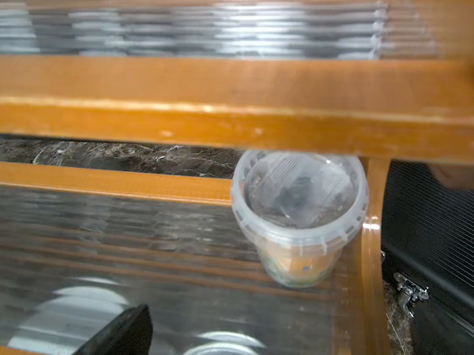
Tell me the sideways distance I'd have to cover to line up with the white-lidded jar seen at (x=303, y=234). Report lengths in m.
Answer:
right: 0.011m
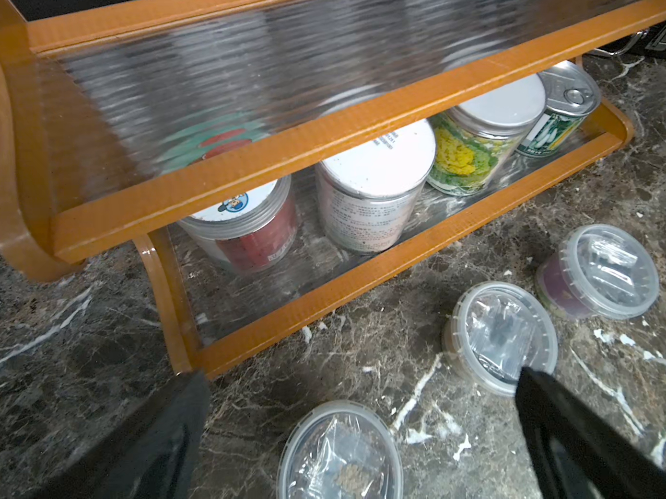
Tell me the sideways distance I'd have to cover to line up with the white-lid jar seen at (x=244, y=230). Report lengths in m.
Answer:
left: 0.075m
